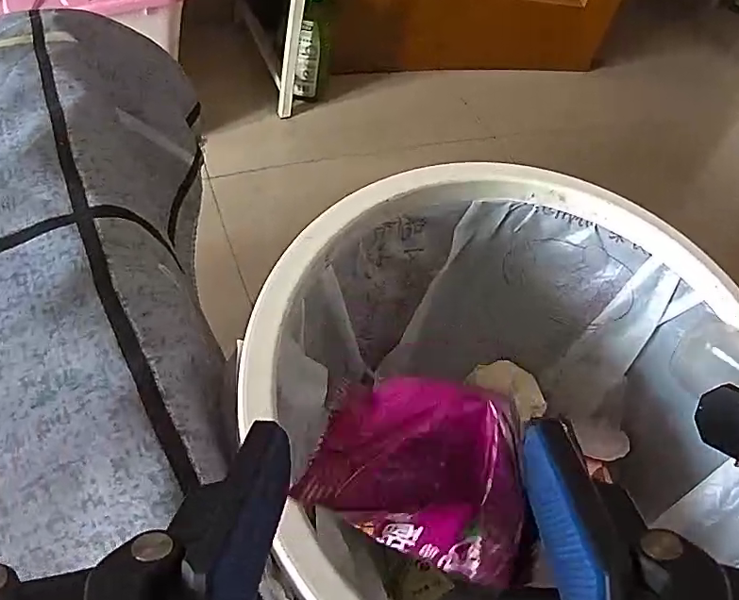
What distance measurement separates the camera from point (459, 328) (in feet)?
1.050

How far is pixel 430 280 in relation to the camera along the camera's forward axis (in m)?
0.295

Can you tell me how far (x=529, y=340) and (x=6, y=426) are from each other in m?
0.265

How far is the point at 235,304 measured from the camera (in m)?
0.825

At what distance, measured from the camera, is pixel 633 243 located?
27.4 centimetres

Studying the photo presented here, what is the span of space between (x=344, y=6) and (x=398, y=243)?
3.184ft

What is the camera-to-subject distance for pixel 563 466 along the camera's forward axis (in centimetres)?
9.2

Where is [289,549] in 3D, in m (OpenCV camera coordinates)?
(-0.023, 0.069, 0.150)

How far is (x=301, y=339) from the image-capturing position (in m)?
0.218

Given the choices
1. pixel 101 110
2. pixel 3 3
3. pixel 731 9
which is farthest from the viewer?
pixel 731 9

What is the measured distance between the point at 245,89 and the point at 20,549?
111.6 cm

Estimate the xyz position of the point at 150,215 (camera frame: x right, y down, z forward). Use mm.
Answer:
(-98, -37, 244)

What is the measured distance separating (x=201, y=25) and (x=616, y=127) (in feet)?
3.438

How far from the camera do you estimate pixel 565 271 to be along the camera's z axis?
0.296m

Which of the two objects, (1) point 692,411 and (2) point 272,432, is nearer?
(2) point 272,432

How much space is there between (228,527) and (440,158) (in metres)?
1.058

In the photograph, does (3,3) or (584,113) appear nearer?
(3,3)

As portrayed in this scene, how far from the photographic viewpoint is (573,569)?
0.247 feet

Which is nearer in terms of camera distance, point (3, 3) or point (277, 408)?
point (277, 408)

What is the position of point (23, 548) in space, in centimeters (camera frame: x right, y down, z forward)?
(-10.0, 7.1, 13.3)

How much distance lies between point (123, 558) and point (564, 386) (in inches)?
11.43

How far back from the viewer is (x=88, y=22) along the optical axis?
12.50 inches

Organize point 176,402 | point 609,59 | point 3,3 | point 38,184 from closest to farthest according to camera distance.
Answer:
point 176,402 → point 38,184 → point 3,3 → point 609,59
